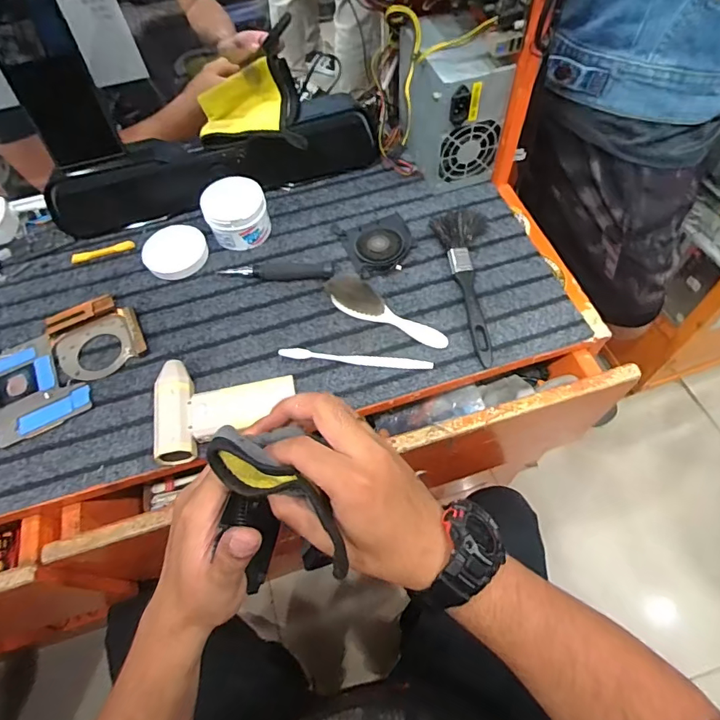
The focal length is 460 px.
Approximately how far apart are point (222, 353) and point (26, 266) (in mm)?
317

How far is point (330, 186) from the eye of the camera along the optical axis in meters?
0.651

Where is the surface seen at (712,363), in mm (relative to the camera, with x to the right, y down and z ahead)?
(977, 9, 1284)

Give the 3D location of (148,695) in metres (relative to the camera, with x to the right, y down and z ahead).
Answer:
(-0.139, 0.220, 0.304)

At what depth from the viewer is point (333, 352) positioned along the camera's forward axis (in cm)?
51.4

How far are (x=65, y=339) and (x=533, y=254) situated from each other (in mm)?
565

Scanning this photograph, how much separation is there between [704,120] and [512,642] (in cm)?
64.1

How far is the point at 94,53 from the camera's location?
53.0 centimetres

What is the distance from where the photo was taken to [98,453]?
1.536 feet

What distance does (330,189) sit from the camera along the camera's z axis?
0.647 meters

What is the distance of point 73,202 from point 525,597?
25.70 inches

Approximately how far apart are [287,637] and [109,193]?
0.966 m

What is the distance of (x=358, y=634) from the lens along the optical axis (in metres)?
1.038

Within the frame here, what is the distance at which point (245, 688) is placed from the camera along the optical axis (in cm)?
57.7

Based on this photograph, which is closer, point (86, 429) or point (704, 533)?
point (86, 429)

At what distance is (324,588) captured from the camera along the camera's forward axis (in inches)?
42.11

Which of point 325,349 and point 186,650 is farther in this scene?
point 325,349

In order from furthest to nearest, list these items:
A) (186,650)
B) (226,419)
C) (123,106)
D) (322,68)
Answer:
(322,68) > (123,106) > (226,419) > (186,650)

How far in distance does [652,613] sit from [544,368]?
82.2 cm

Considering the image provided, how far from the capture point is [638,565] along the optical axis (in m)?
1.081

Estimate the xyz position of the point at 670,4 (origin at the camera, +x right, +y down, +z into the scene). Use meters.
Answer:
(0.326, -0.374, 0.487)

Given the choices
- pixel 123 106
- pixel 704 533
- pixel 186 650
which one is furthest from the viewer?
pixel 704 533

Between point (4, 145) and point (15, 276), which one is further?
point (4, 145)
